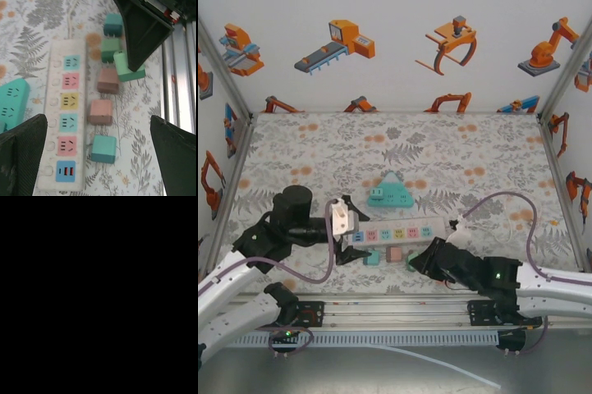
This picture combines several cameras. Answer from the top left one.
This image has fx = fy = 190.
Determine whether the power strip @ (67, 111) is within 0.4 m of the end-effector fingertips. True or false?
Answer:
True
